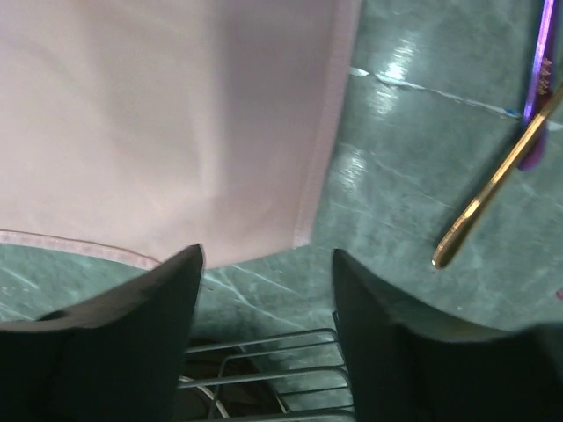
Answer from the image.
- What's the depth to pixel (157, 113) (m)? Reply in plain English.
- In this image, the depth of pixel (157, 113) is roughly 0.159 m.
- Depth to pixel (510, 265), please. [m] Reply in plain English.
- In this image, the depth of pixel (510, 265) is roughly 0.200 m.
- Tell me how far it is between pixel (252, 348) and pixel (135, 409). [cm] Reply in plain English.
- Pixel (252, 348) and pixel (135, 409) sit about 18.0 cm from each other.
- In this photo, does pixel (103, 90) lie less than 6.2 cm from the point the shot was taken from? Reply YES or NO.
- NO
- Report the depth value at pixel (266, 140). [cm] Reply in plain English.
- Measured from the camera, pixel (266, 140) is 16.4 cm away.
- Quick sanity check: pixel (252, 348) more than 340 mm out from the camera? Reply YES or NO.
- NO
